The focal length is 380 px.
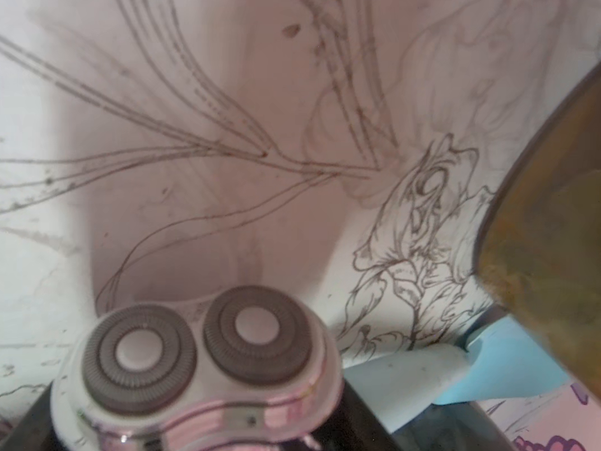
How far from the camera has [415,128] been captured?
0.399 feet

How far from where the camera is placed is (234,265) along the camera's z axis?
11.7cm

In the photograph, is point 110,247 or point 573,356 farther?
point 573,356

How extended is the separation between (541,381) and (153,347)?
0.875ft

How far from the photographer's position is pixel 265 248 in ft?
0.39

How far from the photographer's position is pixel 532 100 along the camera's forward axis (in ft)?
0.47

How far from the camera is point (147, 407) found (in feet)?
0.20

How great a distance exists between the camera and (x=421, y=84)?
0.11 meters

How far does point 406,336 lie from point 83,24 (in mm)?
190

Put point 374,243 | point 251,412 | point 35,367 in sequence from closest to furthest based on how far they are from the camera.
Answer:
point 251,412 → point 35,367 → point 374,243

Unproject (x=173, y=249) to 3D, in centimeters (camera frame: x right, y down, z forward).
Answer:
(-3.5, 0.6, 10.0)

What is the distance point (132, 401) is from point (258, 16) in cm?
7.2

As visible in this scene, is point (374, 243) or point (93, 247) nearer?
point (93, 247)

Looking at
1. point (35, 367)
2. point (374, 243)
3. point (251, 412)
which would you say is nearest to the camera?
point (251, 412)

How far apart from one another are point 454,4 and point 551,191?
0.08 metres

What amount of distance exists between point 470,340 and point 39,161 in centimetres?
22.3

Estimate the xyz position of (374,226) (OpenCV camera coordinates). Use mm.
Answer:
(23, -1, 141)

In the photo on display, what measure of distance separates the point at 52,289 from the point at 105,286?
0.01 meters

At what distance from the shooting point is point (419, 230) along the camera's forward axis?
0.16 meters

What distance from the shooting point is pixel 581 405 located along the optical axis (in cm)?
50.5

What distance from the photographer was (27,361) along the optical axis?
3.78 inches

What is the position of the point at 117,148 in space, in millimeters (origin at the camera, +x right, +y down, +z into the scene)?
(-40, -15, 75)

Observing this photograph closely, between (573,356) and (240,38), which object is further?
(573,356)
